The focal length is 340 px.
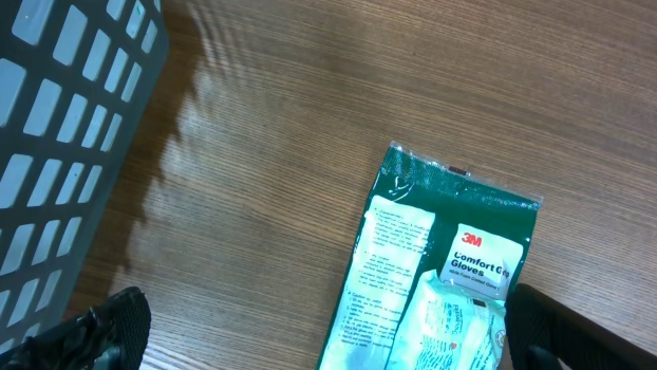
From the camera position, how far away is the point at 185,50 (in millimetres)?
285

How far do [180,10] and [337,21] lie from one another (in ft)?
0.437

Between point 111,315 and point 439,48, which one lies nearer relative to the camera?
point 111,315

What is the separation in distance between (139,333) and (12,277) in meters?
0.152

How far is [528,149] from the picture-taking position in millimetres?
292

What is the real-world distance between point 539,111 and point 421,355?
0.224 metres

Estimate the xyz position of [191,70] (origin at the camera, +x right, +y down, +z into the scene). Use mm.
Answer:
(-114, -95, 285)

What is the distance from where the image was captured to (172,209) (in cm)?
27.8

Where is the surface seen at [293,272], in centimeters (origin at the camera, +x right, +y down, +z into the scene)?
(-2.9, 7.1, 27.9)

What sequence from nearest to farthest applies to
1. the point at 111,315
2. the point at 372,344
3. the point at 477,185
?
the point at 111,315, the point at 372,344, the point at 477,185

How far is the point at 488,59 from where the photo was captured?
29.5 cm

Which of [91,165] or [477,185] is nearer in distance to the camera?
[91,165]

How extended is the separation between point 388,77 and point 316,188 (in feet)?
0.368

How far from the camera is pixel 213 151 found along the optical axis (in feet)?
0.923

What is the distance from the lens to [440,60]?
0.962 ft

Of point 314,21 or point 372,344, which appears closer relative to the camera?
point 372,344

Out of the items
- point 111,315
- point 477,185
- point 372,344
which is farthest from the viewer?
point 477,185

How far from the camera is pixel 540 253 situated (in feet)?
0.942

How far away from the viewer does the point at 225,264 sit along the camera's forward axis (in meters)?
0.277

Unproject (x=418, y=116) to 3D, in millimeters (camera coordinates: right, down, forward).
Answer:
(76, -58, 290)

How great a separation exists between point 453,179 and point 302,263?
0.466 feet

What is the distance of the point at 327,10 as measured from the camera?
29.2 cm

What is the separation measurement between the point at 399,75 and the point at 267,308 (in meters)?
0.222
